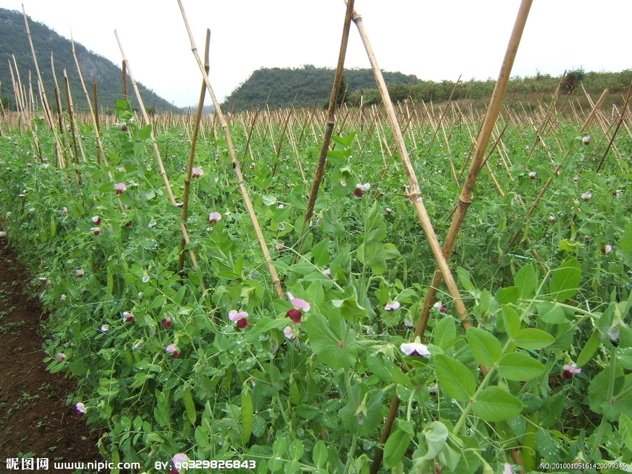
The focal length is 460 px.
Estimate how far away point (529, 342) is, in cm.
98.8
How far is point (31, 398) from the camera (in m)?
2.485
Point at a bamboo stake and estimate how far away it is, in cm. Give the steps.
Position in the image: (158, 153)
Endpoints: (114, 31), (203, 291)
Apparent size = sqrt((203 - 114)^2 + (291 - 31)^2) = 275 px
Real size ≈ 133.8 cm
Distance = focal length * real size / apparent size = 460 * 133.8 / 275 = 223.8 cm
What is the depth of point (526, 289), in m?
1.128
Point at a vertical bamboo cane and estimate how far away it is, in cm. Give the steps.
Position in the image: (192, 145)
Endpoints: (179, 271), (208, 29)
Apparent size = sqrt((208 - 179)^2 + (271 - 29)^2) = 244 px
Real size ≈ 111.8 cm
Distance = focal length * real size / apparent size = 460 * 111.8 / 244 = 210.8 cm
